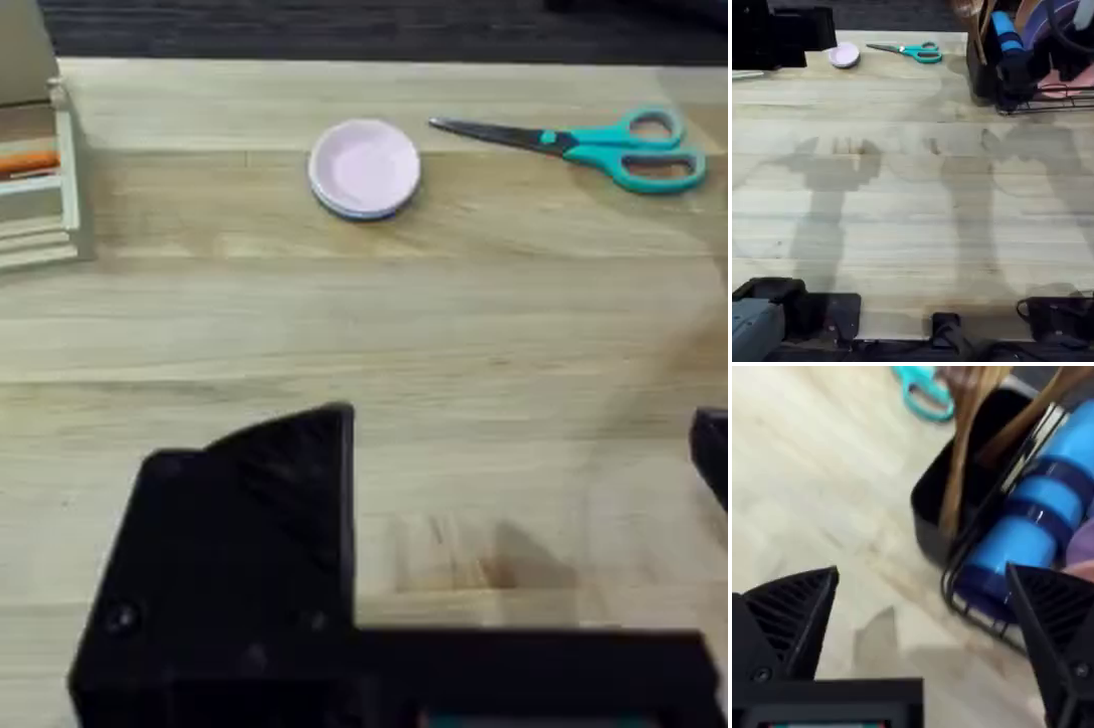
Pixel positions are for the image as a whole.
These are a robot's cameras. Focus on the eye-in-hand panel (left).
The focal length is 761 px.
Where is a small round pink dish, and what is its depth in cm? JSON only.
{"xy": [367, 168], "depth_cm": 56.6}
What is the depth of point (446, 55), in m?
1.81
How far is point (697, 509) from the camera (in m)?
0.48
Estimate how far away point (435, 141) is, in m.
0.59
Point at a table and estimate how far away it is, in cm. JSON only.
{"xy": [320, 331], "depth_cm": 52.0}
